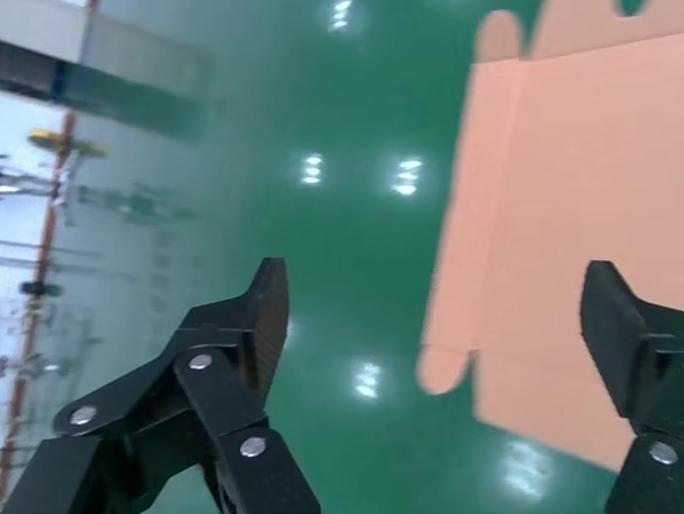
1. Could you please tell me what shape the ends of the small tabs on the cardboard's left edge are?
Rounded, like a semicircle
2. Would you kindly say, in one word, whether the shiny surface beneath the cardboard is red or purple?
Green
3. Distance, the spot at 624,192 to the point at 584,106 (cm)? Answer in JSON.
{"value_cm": 7.7}
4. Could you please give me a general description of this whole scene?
Two black gripper fingers reach in from the bottom corners over a glossy green surface that reflects bright lights. A pinkish-tan piece of cardboard with folds and tabs lies on the right. The left side shows a blurry, pale background with an orange-brown strip and some indistinct objects.
